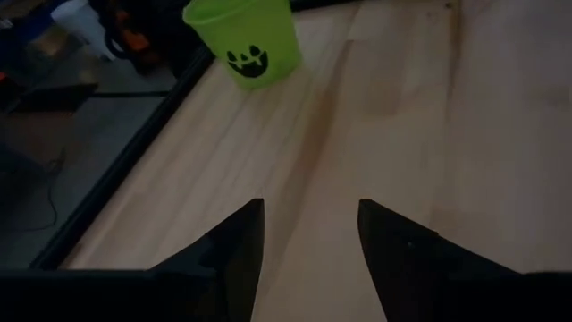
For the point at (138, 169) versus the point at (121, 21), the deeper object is the point at (121, 21).
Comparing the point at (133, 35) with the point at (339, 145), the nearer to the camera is the point at (339, 145).
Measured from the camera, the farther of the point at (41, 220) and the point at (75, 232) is the point at (41, 220).
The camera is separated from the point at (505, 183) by 22.7 centimeters.
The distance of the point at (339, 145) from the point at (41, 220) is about 234.5 centimeters.
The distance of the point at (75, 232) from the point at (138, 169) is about 10.8 centimeters.
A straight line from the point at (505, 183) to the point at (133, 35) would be 297.3 centimeters long.
